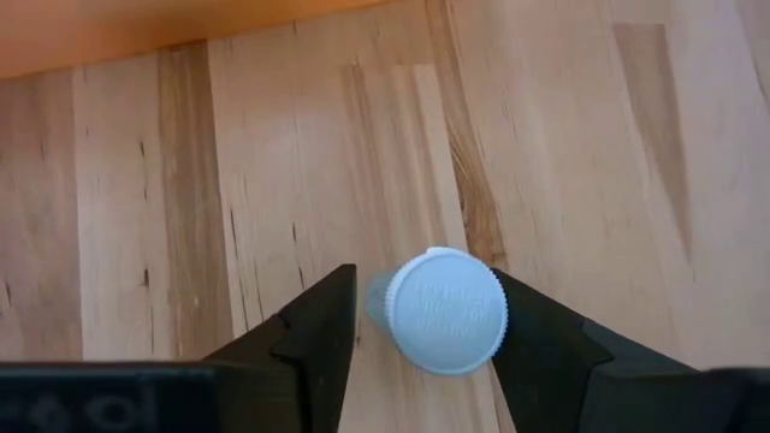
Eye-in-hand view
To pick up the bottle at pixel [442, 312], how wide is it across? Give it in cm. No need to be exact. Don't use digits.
Three centimetres.
